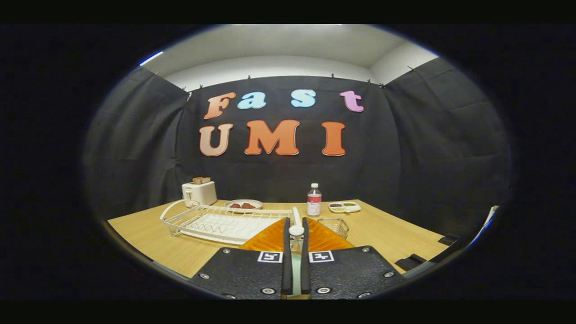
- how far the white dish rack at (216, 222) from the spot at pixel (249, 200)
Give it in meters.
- 0.339 m.
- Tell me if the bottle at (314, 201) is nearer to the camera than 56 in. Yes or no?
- Yes.
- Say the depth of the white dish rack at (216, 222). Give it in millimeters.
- 498 mm.
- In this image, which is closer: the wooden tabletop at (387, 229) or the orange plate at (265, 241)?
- The orange plate.
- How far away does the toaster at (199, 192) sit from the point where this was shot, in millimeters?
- 619 mm.
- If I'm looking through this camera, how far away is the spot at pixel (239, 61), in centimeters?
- 104.2 cm.
